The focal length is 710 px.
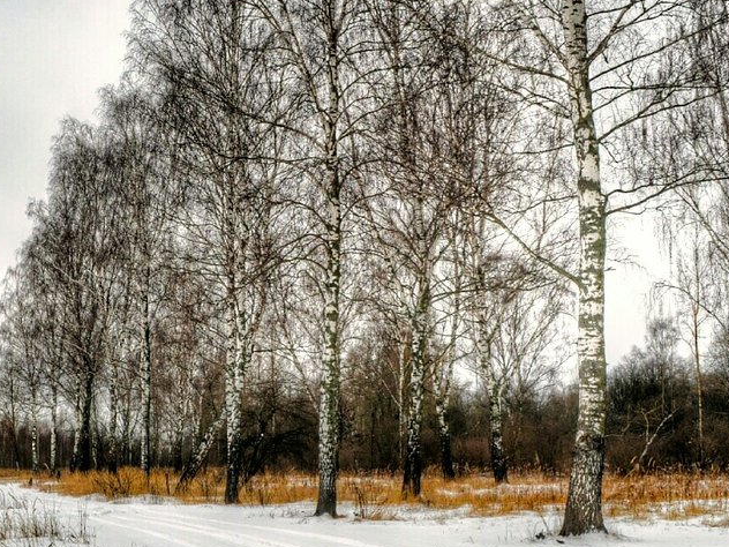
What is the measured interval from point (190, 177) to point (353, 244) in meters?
4.47

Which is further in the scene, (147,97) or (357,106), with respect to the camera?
(147,97)

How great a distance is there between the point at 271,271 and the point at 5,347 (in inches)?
1097

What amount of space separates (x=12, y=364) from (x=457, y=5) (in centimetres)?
3103

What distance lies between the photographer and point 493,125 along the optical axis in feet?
55.7

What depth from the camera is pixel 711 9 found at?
9.51 meters

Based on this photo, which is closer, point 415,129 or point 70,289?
point 415,129

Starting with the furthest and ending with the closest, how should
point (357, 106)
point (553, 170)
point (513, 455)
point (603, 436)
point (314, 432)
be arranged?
point (513, 455), point (314, 432), point (553, 170), point (357, 106), point (603, 436)

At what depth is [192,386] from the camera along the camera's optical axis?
24054mm

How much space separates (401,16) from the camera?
11.4 meters

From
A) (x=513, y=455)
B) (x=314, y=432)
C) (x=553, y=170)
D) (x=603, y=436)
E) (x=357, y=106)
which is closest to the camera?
(x=603, y=436)

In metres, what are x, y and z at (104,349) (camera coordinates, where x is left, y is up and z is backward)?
(8.83, -2.58, -23.08)

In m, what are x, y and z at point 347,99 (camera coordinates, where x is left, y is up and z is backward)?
(0.35, 3.07, -12.77)

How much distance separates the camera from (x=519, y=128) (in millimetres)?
16531

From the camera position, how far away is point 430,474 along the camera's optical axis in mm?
23066

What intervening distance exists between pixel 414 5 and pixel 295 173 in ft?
17.4

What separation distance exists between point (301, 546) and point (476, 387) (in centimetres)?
3724

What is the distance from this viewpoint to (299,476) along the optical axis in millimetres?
24214

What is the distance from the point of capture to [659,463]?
28.3 meters

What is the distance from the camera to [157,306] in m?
21.5

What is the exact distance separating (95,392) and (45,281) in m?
4.68

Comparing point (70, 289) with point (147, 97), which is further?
point (70, 289)

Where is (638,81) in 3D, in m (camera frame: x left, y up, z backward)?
(-4.05, 2.91, -11.74)
